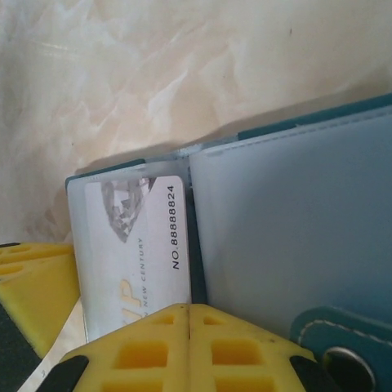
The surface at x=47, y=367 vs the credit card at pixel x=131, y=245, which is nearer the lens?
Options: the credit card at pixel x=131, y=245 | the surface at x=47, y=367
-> the credit card at pixel x=131, y=245
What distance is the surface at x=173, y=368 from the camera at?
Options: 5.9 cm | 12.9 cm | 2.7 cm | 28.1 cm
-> 5.9 cm
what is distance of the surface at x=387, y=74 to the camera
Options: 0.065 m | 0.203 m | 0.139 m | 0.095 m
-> 0.065 m
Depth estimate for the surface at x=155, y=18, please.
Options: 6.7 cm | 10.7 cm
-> 10.7 cm
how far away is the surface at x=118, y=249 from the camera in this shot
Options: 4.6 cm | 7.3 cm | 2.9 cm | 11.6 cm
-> 11.6 cm
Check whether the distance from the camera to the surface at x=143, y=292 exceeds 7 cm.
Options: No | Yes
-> Yes
